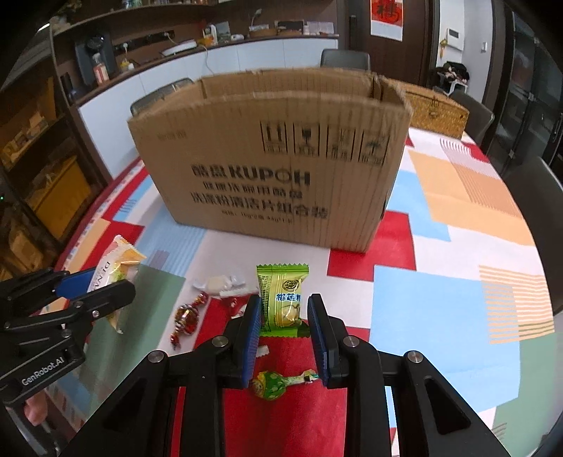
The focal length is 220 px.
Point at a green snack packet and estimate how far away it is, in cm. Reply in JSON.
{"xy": [280, 281], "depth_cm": 12.2}
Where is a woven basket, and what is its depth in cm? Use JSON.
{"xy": [436, 113], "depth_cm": 36.5}
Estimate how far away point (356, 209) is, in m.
0.165
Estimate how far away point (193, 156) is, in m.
0.158
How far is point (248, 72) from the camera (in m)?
0.205
